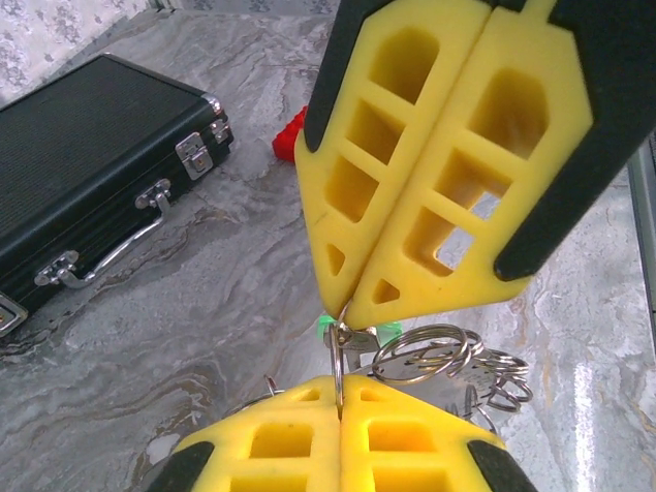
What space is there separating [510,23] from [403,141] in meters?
0.022

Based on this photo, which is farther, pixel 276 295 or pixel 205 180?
pixel 205 180

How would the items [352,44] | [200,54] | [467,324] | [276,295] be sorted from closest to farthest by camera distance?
[352,44] < [467,324] < [276,295] < [200,54]

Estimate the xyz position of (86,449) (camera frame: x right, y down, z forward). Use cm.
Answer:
(-15.8, 13.3, 26.3)

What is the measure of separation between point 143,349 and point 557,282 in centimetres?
31.1

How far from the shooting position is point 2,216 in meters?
0.306

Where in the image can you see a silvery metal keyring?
[431, 357]

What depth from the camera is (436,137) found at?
2.56 inches

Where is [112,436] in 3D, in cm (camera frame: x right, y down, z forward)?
(-14.3, 12.6, 26.6)

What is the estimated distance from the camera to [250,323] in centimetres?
30.5

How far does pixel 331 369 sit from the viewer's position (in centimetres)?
27.7

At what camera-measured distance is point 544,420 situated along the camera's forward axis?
242 mm

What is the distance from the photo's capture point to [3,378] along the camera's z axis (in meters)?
0.300

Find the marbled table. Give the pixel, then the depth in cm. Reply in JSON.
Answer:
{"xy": [204, 309], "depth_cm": 31.7}

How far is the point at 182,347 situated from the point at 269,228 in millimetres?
122

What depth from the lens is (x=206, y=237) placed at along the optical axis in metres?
0.361

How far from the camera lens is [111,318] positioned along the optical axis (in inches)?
12.64

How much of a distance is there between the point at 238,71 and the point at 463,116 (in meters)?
0.526
